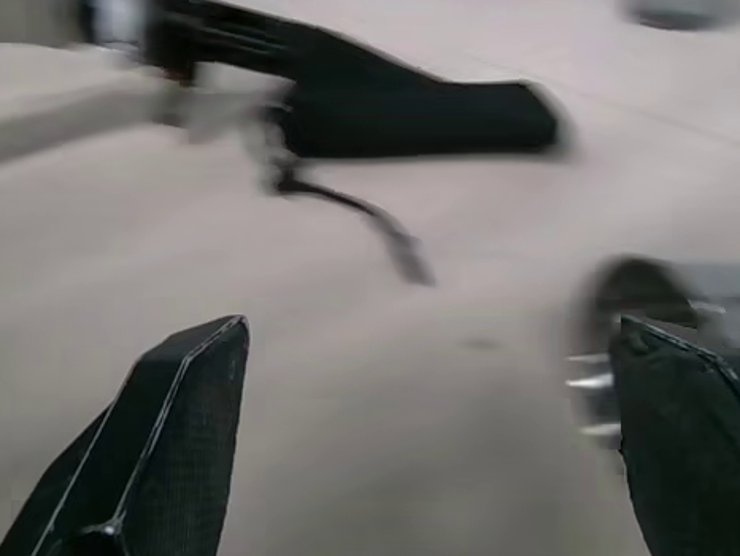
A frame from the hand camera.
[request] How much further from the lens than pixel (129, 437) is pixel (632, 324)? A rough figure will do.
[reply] roughly 31 mm
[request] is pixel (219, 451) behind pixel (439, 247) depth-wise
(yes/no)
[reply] no
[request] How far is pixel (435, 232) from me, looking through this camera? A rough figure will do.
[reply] roughly 256 mm
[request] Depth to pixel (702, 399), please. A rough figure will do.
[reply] roughly 74 mm
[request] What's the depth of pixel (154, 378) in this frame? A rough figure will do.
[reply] roughly 73 mm
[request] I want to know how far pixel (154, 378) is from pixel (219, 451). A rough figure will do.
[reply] roughly 17 mm
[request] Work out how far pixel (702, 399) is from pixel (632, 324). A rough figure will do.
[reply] roughly 23 mm
